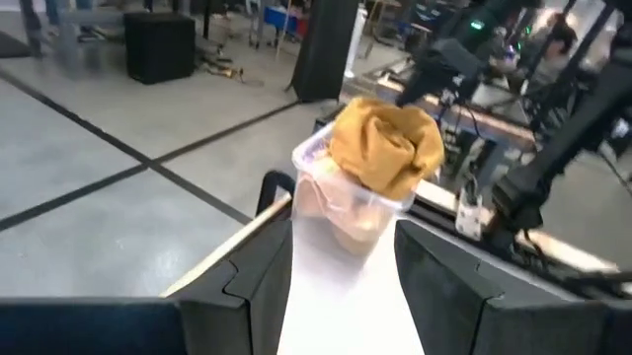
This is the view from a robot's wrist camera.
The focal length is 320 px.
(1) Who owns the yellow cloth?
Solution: The photo can't tell.
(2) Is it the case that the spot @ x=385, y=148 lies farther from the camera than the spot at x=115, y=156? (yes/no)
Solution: no
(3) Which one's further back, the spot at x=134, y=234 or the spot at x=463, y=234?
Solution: the spot at x=134, y=234
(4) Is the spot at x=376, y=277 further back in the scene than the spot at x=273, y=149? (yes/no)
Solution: no
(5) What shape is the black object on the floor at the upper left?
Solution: It is boxy, roughly like a cube.
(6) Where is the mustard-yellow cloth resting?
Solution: It is bunched up in the top of a clear plastic container.
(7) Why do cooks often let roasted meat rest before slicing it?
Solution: Resting helps the meat keep more of its juices when it is cut.
